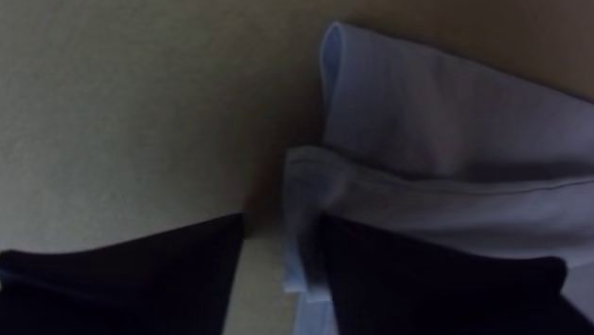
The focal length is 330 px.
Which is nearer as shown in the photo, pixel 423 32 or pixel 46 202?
pixel 46 202

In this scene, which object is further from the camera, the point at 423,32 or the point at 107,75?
the point at 423,32

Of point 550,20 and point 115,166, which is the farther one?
point 550,20

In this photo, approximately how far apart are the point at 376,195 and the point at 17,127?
0.157 meters

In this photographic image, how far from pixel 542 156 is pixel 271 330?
0.155 m

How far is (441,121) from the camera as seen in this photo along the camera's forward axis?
127 millimetres

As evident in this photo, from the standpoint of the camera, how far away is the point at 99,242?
0.112m

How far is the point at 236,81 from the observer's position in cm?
12.1

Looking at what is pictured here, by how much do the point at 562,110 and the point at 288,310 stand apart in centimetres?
17.6

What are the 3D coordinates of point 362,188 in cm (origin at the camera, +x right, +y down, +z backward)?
(2.4, 0.8, -12.0)

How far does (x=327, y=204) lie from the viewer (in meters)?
0.117

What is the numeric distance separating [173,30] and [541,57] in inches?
8.08

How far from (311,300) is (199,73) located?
0.097 metres

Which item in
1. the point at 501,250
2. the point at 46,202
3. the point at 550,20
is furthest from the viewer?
the point at 550,20

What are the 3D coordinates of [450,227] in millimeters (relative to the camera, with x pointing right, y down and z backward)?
(64, 26, -126)

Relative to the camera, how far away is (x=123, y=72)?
0.114 m

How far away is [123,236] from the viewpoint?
0.372 ft

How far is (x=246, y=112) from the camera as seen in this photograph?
0.121m

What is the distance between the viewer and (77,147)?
110mm

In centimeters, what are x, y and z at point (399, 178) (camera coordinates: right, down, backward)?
(3.9, 0.5, -12.2)

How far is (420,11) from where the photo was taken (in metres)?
0.137

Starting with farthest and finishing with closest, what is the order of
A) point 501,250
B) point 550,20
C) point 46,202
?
point 550,20 → point 501,250 → point 46,202

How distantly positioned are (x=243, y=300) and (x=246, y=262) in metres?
0.016
